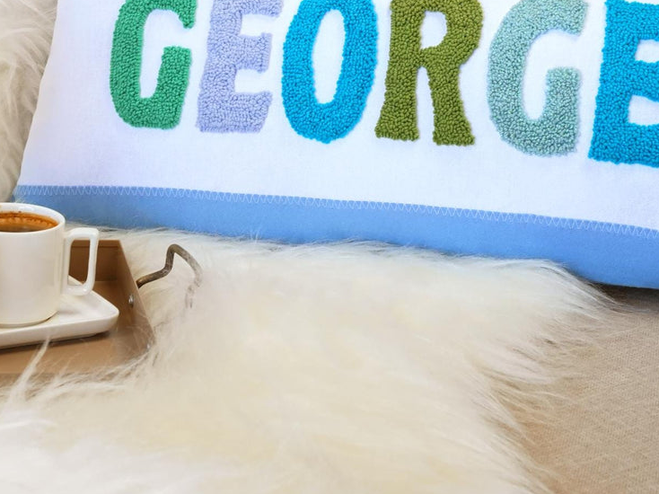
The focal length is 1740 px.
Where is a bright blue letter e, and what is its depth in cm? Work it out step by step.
Location: (635, 82)
Opposite edges: (626, 163), (644, 4)
Size in pixels = √((644 − 626)² + (163 − 4)²) = 160 px
Real size ≈ 11.2 cm
Distance from the camera = focal length × real size ÷ size in pixels = 1740 × 11.2 ÷ 160 = 121.8 cm
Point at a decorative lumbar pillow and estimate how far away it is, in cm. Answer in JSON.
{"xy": [425, 96], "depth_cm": 123.3}
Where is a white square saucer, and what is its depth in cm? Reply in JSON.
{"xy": [7, 337], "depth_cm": 106.1}
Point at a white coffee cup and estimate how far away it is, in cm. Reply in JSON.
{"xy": [16, 265], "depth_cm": 105.8}
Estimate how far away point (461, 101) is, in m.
1.23
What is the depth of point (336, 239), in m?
1.25
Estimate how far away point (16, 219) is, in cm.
109.7
